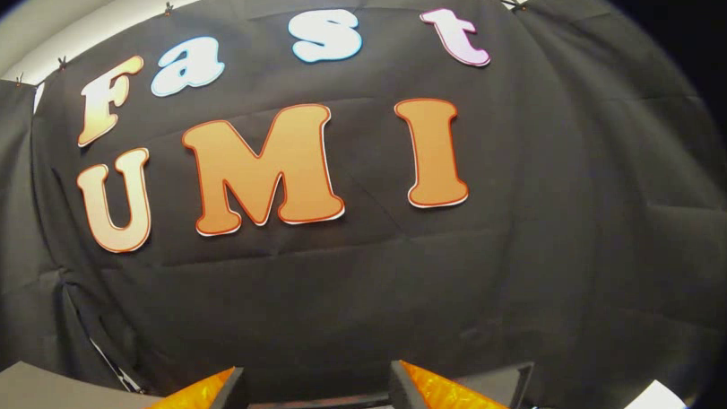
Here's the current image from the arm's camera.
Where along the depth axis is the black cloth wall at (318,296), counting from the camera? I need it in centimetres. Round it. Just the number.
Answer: 68
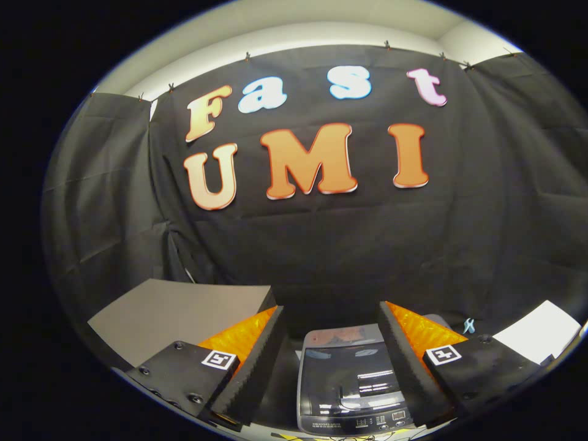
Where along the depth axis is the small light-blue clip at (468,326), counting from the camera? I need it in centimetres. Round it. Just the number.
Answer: 68
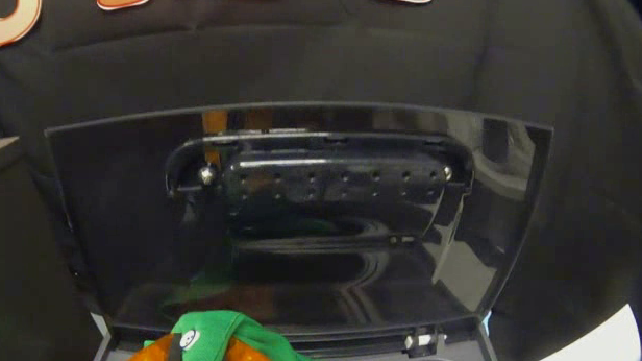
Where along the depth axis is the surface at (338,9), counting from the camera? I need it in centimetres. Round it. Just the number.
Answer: 60
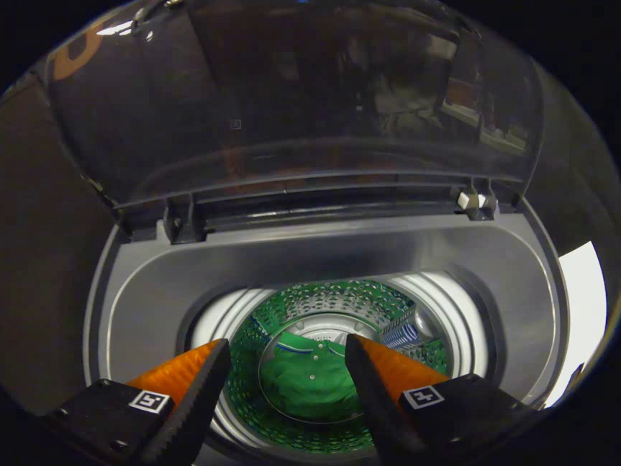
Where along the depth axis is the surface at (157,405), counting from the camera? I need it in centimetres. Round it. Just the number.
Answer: 5
